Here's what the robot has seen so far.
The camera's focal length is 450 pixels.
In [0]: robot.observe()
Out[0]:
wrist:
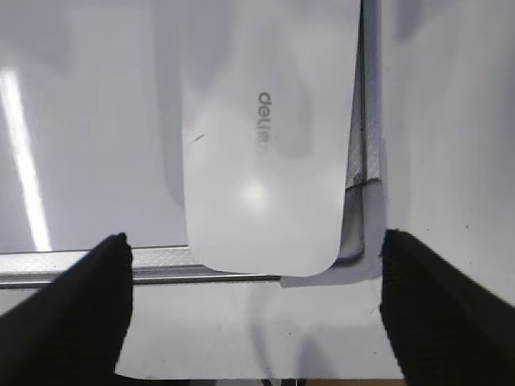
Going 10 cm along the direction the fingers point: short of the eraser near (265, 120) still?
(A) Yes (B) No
B
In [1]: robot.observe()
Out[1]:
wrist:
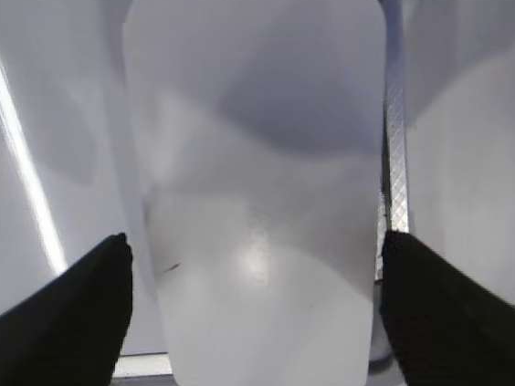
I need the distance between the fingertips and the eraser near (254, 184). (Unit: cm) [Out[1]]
2.2 cm
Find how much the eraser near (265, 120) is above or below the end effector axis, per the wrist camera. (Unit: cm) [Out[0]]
Up by 2.0 cm
